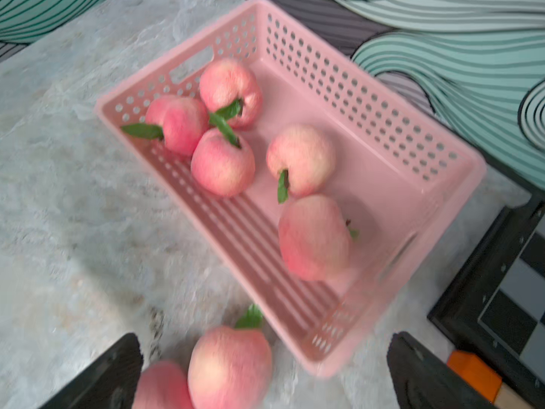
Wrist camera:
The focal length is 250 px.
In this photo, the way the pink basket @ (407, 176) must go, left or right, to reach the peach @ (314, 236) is left.
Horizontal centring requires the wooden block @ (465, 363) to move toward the left.
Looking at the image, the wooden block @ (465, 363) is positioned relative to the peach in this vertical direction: down.
